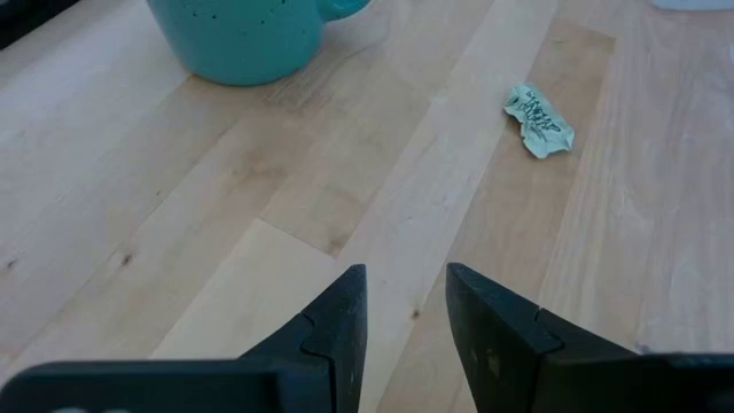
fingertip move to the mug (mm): 78 to the left, 72 up and 120 forward
